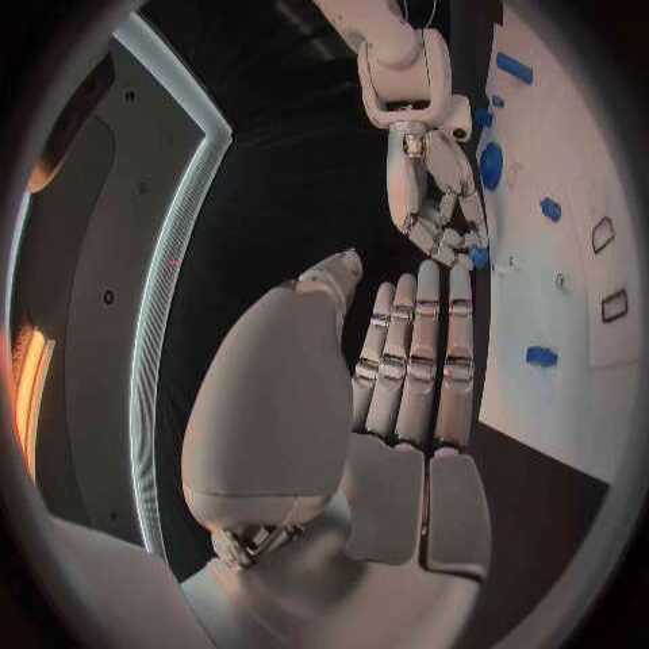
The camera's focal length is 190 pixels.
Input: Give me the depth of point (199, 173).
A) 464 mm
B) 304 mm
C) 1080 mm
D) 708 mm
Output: C
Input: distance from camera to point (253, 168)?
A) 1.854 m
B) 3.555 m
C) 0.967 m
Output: C
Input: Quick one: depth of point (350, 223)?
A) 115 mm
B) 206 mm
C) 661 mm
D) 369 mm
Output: C
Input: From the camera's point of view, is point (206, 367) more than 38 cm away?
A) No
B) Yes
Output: B
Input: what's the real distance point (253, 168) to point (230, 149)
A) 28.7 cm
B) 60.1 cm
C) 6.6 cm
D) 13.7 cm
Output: B
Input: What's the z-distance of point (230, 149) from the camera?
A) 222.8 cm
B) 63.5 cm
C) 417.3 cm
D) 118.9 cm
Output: D
